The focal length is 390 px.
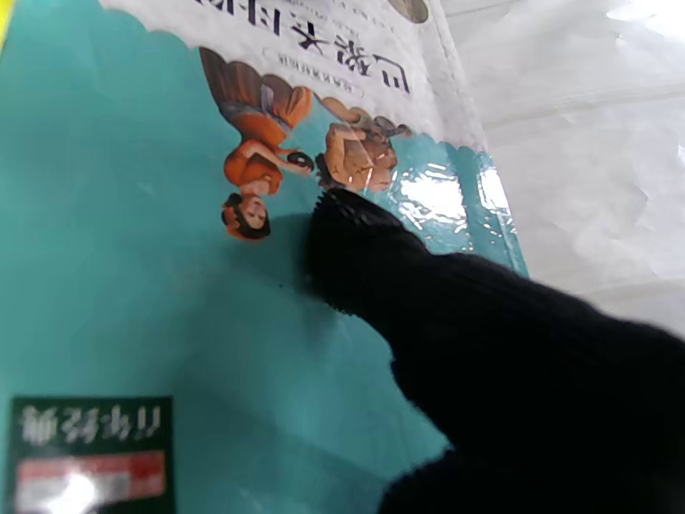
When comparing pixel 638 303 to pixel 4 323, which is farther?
pixel 638 303

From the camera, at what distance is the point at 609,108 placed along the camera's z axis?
29.08 inches

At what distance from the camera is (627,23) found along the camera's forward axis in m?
0.90

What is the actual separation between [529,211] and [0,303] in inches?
26.09

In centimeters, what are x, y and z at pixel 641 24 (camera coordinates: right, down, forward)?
(64.5, -50.3, 89.3)

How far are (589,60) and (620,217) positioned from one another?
0.41m

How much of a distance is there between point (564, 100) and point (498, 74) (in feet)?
0.47

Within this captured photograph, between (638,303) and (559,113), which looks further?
(559,113)

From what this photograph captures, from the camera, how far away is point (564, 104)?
754mm

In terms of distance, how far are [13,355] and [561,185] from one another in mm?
718

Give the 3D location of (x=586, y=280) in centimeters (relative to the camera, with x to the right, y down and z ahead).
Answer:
(32.9, 3.1, 55.9)

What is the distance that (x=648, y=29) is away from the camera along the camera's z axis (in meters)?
0.88

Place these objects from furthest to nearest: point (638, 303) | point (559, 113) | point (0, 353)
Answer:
point (559, 113) → point (638, 303) → point (0, 353)

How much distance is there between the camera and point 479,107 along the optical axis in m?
0.78

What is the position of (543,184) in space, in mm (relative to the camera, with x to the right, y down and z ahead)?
(317, -115, 649)

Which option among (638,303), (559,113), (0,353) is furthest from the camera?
(559,113)

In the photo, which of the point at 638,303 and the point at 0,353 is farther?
the point at 638,303

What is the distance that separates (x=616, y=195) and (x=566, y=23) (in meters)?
0.52

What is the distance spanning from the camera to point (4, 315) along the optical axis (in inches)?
2.45

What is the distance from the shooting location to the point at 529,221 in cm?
61.4

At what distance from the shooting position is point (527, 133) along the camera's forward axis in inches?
28.30

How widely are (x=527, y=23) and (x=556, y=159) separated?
1.503 feet

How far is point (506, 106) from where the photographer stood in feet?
2.52
